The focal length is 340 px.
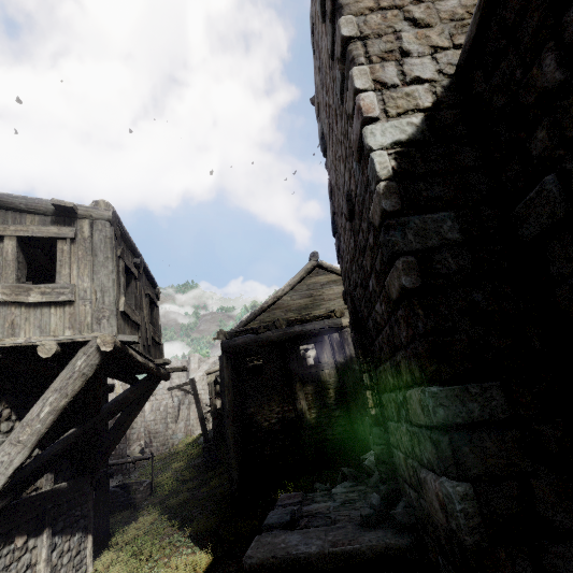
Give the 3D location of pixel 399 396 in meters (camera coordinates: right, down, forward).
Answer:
(1.45, 1.41, 4.29)

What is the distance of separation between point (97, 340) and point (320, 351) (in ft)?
32.6

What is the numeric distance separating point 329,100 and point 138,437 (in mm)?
34038

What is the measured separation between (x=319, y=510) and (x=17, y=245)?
760 centimetres

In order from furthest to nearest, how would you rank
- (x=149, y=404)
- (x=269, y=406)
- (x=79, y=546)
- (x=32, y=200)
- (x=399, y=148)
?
(x=149, y=404) > (x=269, y=406) > (x=79, y=546) > (x=32, y=200) > (x=399, y=148)

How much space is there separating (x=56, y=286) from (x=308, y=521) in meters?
6.15

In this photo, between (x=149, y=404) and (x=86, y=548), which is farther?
(x=149, y=404)

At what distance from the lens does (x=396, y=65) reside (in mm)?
4203

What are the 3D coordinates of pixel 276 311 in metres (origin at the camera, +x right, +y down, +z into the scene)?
(-0.40, 1.14, 15.25)

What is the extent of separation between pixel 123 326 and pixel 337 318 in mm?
7907

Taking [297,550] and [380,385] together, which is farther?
[380,385]

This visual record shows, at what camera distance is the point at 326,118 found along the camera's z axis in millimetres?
7734

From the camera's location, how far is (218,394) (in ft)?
81.7

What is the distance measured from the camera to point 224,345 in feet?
40.2

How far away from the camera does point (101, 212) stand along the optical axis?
715cm

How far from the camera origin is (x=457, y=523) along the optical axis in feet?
8.55

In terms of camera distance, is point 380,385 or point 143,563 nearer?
point 380,385

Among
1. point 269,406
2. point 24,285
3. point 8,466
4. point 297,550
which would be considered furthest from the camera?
point 269,406

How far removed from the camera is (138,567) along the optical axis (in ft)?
26.6

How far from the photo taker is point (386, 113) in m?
3.99

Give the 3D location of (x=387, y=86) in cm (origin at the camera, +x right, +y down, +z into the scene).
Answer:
(118, -231, 411)

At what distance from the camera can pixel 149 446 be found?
87.0 feet

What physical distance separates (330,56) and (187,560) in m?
10.8
